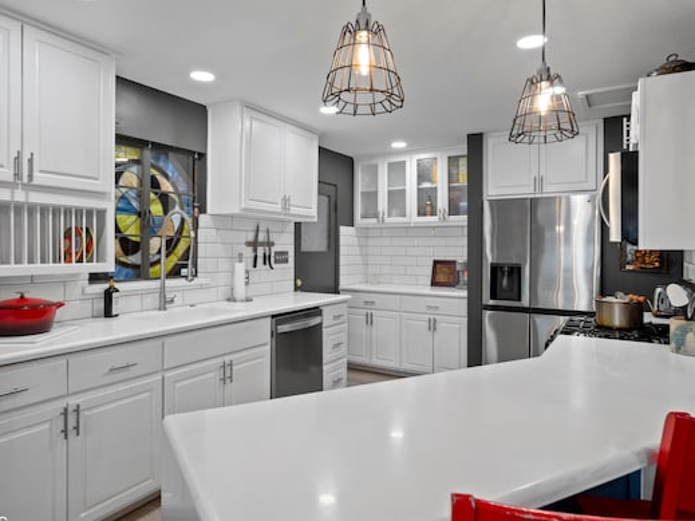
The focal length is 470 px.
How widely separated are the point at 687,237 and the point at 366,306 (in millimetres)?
3347

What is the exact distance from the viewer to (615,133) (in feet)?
12.5

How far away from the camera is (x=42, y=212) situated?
2.40 meters

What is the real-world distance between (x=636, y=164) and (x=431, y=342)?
9.42 ft

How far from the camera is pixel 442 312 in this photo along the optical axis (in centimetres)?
457

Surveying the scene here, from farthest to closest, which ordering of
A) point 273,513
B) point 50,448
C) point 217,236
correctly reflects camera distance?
point 217,236 > point 50,448 > point 273,513

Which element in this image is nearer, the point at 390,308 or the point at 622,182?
the point at 622,182

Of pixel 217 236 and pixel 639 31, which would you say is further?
pixel 217 236

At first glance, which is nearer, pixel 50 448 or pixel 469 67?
pixel 50 448

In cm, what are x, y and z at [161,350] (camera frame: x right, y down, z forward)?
(-95, 46, 239)

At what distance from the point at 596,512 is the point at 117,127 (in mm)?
2983

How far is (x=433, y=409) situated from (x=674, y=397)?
2.34 feet

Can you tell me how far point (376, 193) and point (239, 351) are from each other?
9.46 feet

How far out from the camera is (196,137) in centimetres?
341

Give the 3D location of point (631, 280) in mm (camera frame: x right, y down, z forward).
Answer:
(2235, 159, 3764)

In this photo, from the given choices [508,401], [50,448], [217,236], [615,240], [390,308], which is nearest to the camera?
[508,401]

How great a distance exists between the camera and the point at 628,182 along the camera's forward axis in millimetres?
2065

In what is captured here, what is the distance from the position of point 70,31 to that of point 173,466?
226 centimetres

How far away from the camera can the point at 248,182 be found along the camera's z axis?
3430 millimetres

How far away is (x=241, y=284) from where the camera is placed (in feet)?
11.7

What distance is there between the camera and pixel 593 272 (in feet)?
12.3

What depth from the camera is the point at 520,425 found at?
42.4 inches

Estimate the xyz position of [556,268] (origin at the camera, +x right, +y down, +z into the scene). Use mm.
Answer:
(1704, 67, 3893)
